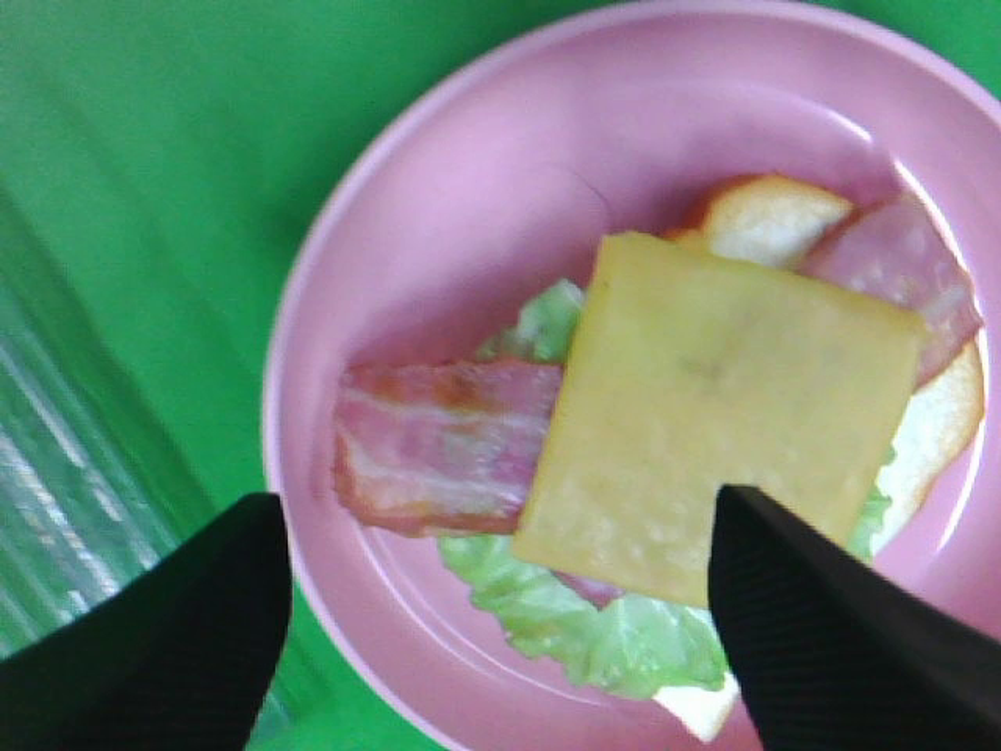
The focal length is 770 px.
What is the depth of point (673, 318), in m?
0.182
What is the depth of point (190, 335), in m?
0.215
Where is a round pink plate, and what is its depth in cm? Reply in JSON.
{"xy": [585, 132], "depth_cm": 19.5}
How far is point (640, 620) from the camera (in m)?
0.208
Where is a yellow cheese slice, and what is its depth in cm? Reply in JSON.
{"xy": [717, 371], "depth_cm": 18.3}
